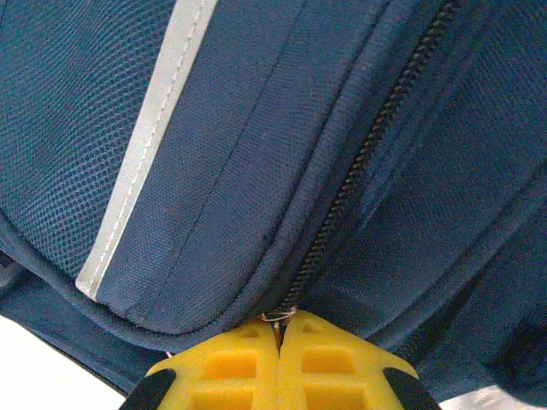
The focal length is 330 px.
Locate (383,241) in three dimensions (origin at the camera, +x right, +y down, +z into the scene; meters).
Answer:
(0.028, 0.009, 0.087)

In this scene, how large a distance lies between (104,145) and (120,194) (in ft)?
0.044

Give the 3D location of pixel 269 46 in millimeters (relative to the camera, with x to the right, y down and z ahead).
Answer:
(-1, -34, 70)

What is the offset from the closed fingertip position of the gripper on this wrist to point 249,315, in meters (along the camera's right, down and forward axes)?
(-0.007, -0.009, -0.012)

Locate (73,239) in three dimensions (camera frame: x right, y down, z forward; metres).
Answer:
(-0.059, 0.010, 0.097)

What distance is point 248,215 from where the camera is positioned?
0.248 ft

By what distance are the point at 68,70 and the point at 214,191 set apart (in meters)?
0.052

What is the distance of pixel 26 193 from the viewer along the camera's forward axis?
0.098 metres

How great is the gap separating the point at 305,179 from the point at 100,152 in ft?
0.185

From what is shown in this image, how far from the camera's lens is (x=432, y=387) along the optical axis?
0.359ft

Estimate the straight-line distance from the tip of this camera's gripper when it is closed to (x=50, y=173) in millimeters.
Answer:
78

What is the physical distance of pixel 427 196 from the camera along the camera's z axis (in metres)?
0.083

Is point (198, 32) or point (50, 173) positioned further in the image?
point (50, 173)

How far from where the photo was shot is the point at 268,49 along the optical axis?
0.232 feet

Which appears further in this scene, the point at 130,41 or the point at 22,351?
the point at 22,351

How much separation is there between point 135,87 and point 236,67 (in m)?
0.026

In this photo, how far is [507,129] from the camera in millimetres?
75

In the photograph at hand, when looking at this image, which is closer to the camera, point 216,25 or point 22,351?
point 216,25

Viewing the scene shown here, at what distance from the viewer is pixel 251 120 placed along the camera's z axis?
0.075 meters

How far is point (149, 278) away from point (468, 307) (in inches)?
3.68

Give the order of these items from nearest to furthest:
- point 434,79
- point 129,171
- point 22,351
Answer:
point 434,79 < point 129,171 < point 22,351

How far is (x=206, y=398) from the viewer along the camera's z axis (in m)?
0.059

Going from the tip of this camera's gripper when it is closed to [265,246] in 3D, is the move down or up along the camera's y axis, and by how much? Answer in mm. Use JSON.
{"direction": "up", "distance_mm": 26}

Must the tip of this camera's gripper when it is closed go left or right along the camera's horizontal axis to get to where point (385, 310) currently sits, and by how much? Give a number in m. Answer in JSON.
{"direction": "right", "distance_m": 0.029}

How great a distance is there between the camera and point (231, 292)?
0.259ft

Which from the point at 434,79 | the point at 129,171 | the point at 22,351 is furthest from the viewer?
the point at 22,351

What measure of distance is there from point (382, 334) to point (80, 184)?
9.5cm
